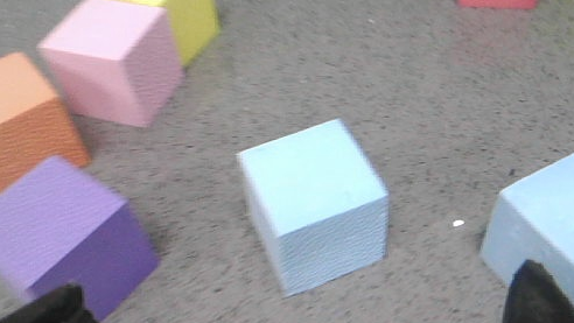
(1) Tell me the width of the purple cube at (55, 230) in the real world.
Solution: Maybe 8.1 cm.
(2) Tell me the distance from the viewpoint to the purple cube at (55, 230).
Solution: Maybe 27.7 cm.
